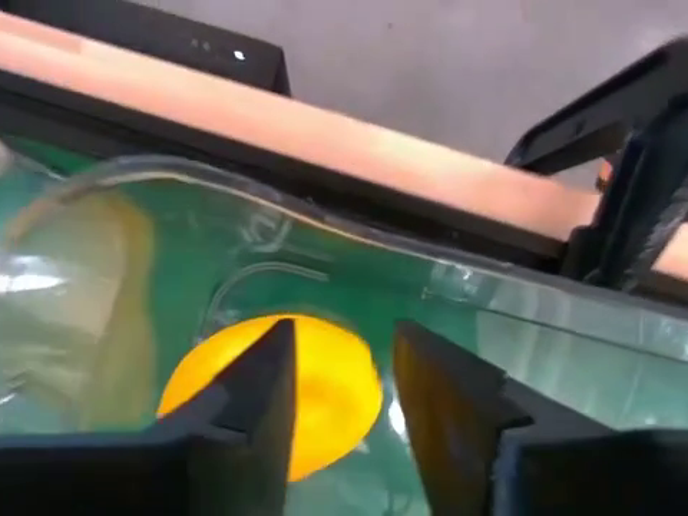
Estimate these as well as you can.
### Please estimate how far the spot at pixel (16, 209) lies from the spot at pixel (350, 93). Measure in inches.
About 32.6 inches

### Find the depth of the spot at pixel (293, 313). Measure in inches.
About 6.9 inches

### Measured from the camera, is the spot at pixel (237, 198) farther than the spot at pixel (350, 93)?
No

